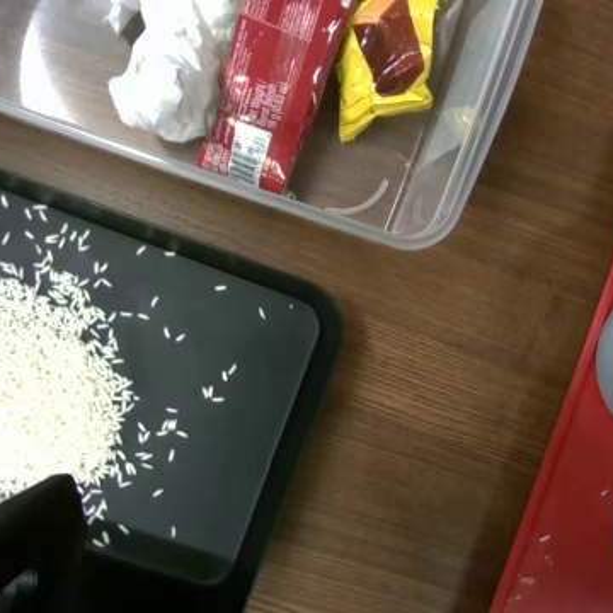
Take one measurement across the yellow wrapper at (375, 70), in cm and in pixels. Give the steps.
Physical size ~ 4.5 cm
Opposite edges: (339, 70), (429, 70)
Apparent size = 429 - 339 = 90 px
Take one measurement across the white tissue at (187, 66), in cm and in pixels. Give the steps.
Physical size ~ 3.9 cm
Opposite edges: (131, 54), (218, 73)
Apparent size = sqrt((218 - 131)**2 + (73 - 54)**2) = 89 px
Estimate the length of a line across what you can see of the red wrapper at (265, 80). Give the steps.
Physical size ~ 4.6 cm
Opposite edges: (225, 67), (318, 98)
Apparent size = sqrt((318 - 225)**2 + (98 - 67)**2) = 98 px
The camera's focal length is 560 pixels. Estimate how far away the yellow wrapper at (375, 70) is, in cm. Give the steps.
Distance from the camera = focal length * physical size / apparent size = 560 * 4.5 / 90 = 28.0 cm
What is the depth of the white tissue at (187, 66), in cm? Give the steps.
Distance from the camera = focal length * physical size / apparent size = 560 * 3.9 / 89 = 24.5 cm
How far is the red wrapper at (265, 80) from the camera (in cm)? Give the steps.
Distance from the camera = focal length * physical size / apparent size = 560 * 4.6 / 98 = 26.3 cm
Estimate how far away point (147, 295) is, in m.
0.29
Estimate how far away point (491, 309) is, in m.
0.31
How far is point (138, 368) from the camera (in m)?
0.29
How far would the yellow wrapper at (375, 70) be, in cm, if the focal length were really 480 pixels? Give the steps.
Distance from the camera = focal length * physical size / apparent size = 480 * 4.5 / 90 = 24.0 cm
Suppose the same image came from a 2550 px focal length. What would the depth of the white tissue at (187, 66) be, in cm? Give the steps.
Distance from the camera = focal length * physical size / apparent size = 2550 * 3.9 / 89 = 111.7 cm
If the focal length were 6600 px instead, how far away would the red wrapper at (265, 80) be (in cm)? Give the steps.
Distance from the camera = focal length * physical size / apparent size = 6600 * 4.6 / 98 = 309.8 cm
